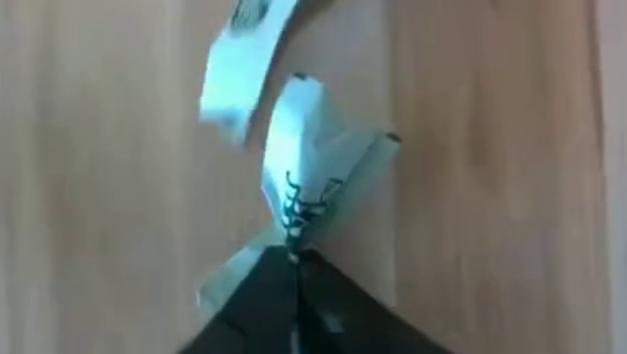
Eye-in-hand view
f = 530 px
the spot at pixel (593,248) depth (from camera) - 11.3 cm
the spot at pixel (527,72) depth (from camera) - 11.3 cm
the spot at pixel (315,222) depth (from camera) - 10.6 cm
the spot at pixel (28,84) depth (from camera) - 10.5 cm
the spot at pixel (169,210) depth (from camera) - 10.6 cm
